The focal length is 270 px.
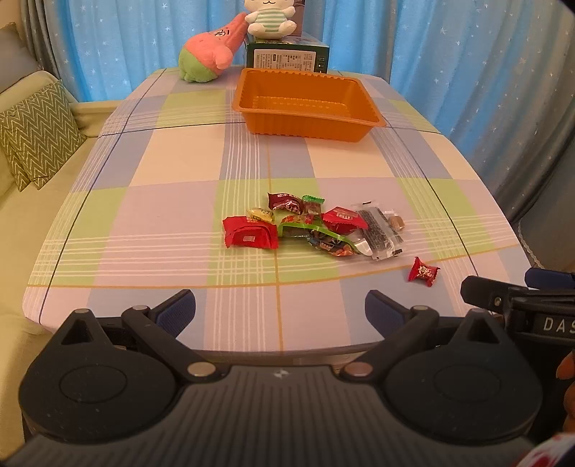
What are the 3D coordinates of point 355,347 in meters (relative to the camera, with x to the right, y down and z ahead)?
(0.076, 0.123, 0.248)

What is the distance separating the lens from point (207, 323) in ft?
0.84

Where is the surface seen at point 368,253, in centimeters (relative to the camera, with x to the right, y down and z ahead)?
(10.0, 3.0, 29.5)

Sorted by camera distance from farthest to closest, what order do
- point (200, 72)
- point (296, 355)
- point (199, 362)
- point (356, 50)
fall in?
point (356, 50) > point (200, 72) > point (296, 355) > point (199, 362)

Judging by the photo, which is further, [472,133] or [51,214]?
[472,133]

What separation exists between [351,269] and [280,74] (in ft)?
1.50

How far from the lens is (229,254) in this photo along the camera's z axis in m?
0.31

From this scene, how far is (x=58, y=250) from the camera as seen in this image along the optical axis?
0.923 feet

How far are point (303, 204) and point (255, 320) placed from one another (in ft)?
0.56

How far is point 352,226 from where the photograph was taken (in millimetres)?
298

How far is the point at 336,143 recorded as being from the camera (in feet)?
1.58

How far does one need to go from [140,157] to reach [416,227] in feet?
1.52

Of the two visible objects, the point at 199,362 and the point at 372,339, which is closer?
the point at 199,362

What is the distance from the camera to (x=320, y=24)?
2.273ft

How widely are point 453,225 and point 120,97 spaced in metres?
1.45

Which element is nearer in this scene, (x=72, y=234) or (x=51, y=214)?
(x=72, y=234)

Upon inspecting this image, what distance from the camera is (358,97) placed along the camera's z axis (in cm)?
52.1

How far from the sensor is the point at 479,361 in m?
0.05

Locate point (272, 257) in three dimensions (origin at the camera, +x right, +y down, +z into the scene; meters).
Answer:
(-0.010, 0.035, 0.312)

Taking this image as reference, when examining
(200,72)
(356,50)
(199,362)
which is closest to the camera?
(199,362)

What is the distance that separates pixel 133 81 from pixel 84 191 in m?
0.98

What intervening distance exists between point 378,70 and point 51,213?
1.31 meters

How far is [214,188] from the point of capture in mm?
377
